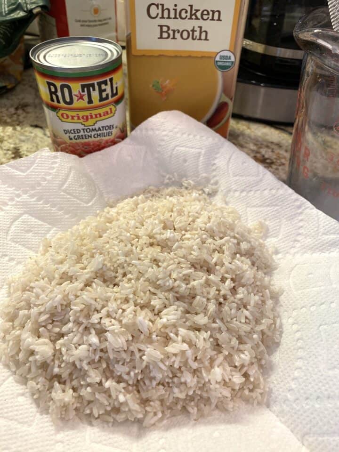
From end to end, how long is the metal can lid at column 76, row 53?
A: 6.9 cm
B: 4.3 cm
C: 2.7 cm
A
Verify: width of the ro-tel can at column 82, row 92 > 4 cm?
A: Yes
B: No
A
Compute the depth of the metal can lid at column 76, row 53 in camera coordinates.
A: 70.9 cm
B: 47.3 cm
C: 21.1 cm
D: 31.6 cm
B
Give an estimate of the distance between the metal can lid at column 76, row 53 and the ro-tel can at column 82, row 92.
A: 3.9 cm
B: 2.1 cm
A
